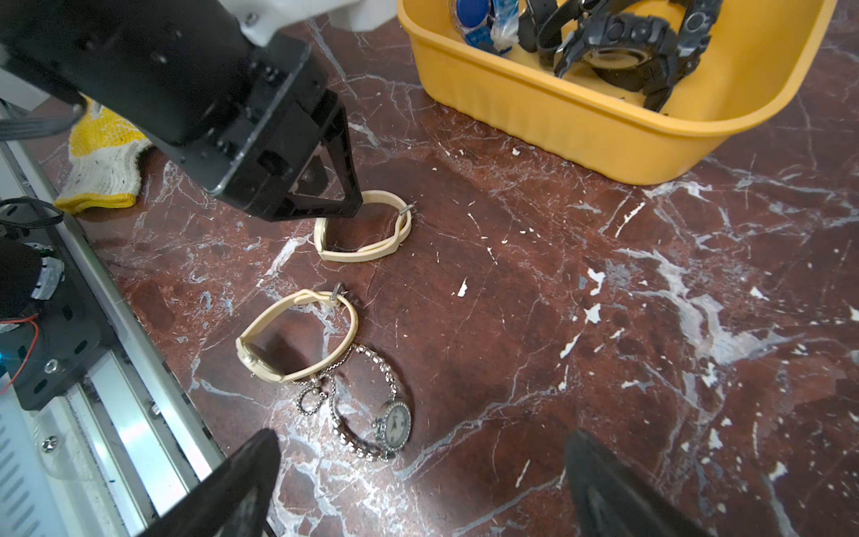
Which sits nearest the claw tips: the beige watch @ (261, 368) or the yellow glove @ (108, 144)? the beige watch
how should u move the fingers to reach the cream-strapped watch @ (386, 247) (side, height, depth)
Answer in centimeters. 2.6 cm to the left, then 0.4 cm up, then 14.1 cm forward
left or right of the jaws: the yellow storage box @ (586, 120) right
Tool frame: the yellow storage box @ (586, 120)'s up/down offset from the tool axis, in centimeters? 8.2 cm up
